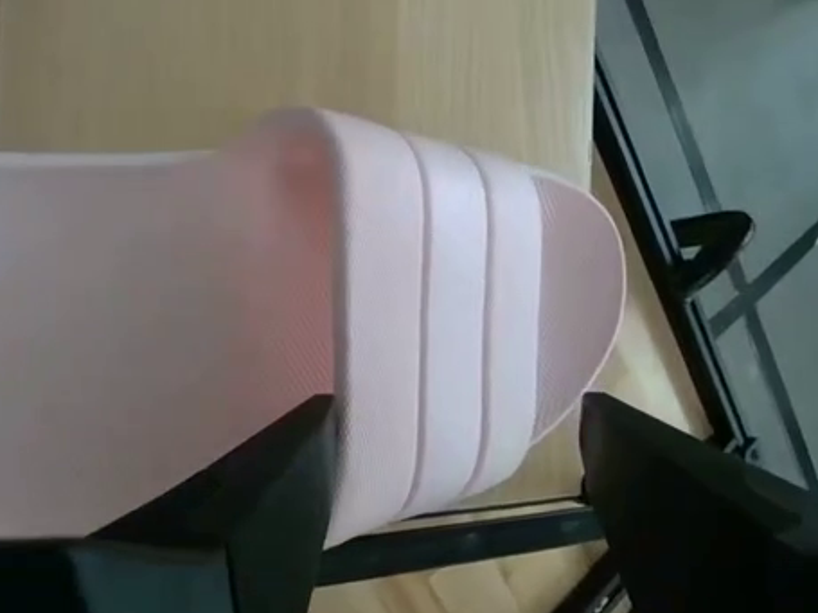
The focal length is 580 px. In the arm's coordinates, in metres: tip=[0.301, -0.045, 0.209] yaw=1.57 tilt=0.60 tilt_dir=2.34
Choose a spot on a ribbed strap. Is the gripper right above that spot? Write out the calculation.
Ribbed strap: at (365, 407)
Where the gripper would land: (437, 412)
Offset right in the image: about -0.018 m
Offset up in the image: about 0.002 m
Image right, in the arm's axes = (cos(yaw), sin(yaw)) = (cos(1.57), sin(1.57)) = (0.001, 1.000)
Image up, in the arm's axes = (-sin(yaw), cos(yaw)) = (-1.000, 0.001)
Move = offset right * image right + offset up * image up = -0.018 * (0.001, 1.000) + 0.002 * (-1.000, 0.001) = (-0.002, -0.018) m
Goal = tip + move = (0.301, -0.045) + (-0.002, -0.018) = (0.299, -0.063) m
Length of the move = sqrt((-0.002)^2 + (-0.018)^2) = 0.018 m
Lined up (within 0.02 m)? 0.018 < 0.02, so yes
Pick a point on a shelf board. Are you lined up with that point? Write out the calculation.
Shelf board: at (186, 65)
Where the gripper would land: (437, 412)
Offset right in the image: about -0.045 m
Offset up in the image: about 0.090 m
Image right, in the arm's axes = (cos(yaw), sin(yaw)) = (cos(1.57), sin(1.57)) = (0.001, 1.000)
Image up, in the arm's axes = (-sin(yaw), cos(yaw)) = (-1.000, 0.001)
Move = offset right * image right + offset up * image up = -0.045 * (0.001, 1.000) + 0.090 * (-1.000, 0.001) = (-0.090, -0.045) m
Goal = tip + move = (0.301, -0.045) + (-0.090, -0.045) = (0.211, -0.090) m
Length of the move = sqrt((-0.090)^2 + (-0.045)^2) = 0.101 m
Lined up (within 0.02 m)? 0.101 >= 0.02, so no
